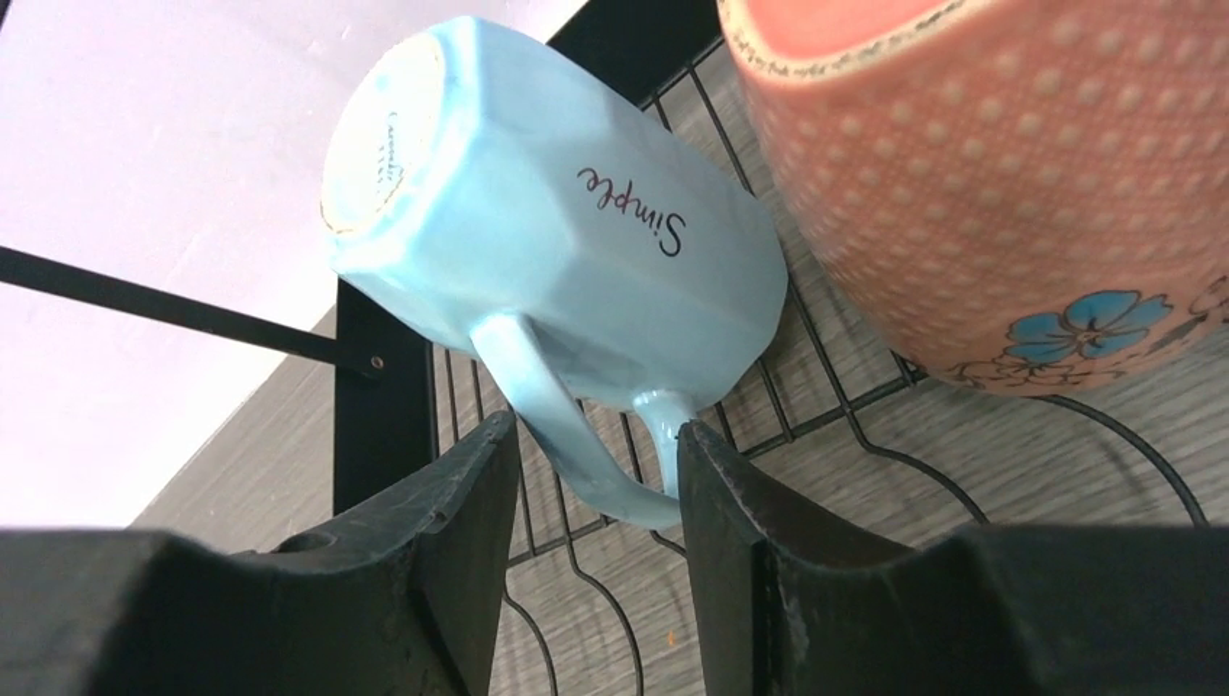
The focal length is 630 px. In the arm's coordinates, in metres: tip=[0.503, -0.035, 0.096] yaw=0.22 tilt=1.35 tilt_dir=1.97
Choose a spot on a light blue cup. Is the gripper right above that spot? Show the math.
Light blue cup: pixel (548, 235)
Where the gripper would land: (594, 431)
Error right in the image ≈ 0.015 m (measured parallel to the ground, though from here the point appears left of the landing spot)
Error up in the image ≈ 0.031 m
Image right, in the arm's axes = (cos(yaw), sin(yaw)) = (cos(0.22), sin(0.22)) = (0.976, 0.218)
Image up, in the arm's axes = (-sin(yaw), cos(yaw)) = (-0.218, 0.976)
Move = error right × image right + error up × image up = 0.015 × (0.976, 0.218) + 0.031 × (-0.218, 0.976) = (0.008, 0.034) m
New position = tip + move = (0.503, -0.035) + (0.008, 0.034) = (0.511, -0.001) m
Distance to move = √(0.008² + 0.034²) = 0.035 m
Lined up (within 0.02 m)? 0.035 ≥ 0.02, so no
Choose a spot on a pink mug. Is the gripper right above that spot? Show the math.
Pink mug: pixel (992, 131)
Where the gripper would land: (594, 431)
Error right in the image ≈ 0.094 m
Error up in the image ≈ 0.011 m
Image right, in the arm's axes = (cos(yaw), sin(yaw)) = (cos(0.22), sin(0.22)) = (0.976, 0.218)
Image up, in the arm's axes = (-sin(yaw), cos(yaw)) = (-0.218, 0.976)
Move = error right × image right + error up × image up = 0.094 × (0.976, 0.218) + 0.011 × (-0.218, 0.976) = (0.089, 0.031) m
New position = tip + move = (0.503, -0.035) + (0.089, 0.031) = (0.592, -0.004) m
Distance to move = √(0.089² + 0.031²) = 0.094 m
Lined up (within 0.02 m)? 0.094 ≥ 0.02, so no
